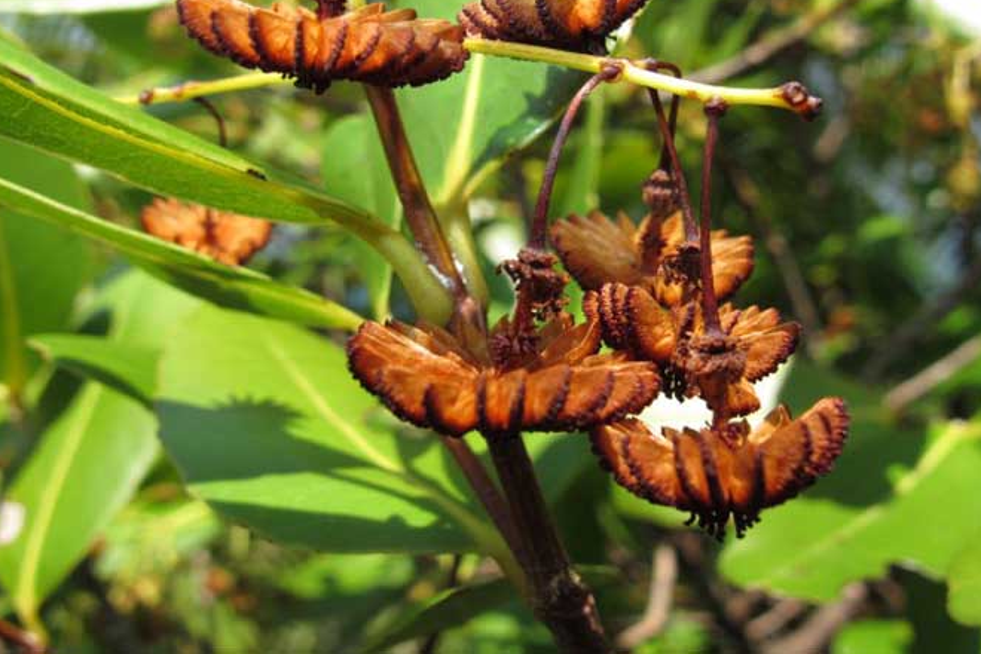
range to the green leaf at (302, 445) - 16.8 cm
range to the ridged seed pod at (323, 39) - 12.5 cm
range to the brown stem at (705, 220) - 13.0 cm
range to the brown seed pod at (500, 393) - 12.2 cm
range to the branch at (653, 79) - 12.8 cm
